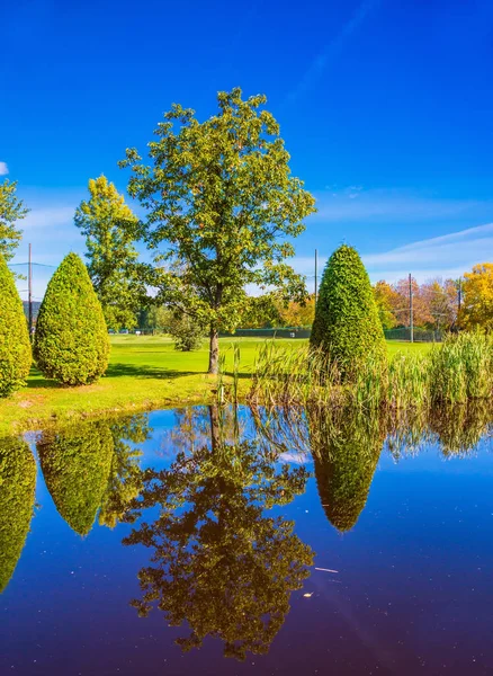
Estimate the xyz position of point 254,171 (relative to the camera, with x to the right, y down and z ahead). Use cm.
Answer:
(23, -459, 1504)

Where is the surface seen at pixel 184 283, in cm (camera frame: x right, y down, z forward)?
(-186, -162, 1614)

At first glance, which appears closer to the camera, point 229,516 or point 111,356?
point 229,516

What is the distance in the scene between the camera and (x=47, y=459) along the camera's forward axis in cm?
767

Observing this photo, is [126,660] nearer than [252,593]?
Yes

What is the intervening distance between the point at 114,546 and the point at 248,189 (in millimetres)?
12049

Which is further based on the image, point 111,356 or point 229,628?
point 111,356

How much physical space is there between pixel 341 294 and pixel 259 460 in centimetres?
681

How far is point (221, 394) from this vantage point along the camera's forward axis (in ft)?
38.0

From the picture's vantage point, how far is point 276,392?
11.9 m

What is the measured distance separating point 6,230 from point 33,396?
51.8 feet

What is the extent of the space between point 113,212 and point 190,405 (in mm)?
18946

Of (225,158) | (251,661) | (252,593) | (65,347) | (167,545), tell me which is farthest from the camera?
(225,158)

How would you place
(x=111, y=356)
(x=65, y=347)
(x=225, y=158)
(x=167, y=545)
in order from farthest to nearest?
1. (x=111, y=356)
2. (x=225, y=158)
3. (x=65, y=347)
4. (x=167, y=545)

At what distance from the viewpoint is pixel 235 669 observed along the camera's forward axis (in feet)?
10.2

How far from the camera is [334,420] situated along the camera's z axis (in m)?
10.6

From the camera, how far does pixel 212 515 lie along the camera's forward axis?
5.37 metres

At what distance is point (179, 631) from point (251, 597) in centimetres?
58

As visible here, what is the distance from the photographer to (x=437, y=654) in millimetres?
3240

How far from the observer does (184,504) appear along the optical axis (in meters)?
5.71

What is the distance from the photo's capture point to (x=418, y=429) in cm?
980

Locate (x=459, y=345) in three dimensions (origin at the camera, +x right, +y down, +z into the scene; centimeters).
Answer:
(495, 17, 1262)

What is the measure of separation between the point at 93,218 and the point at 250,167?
1527cm
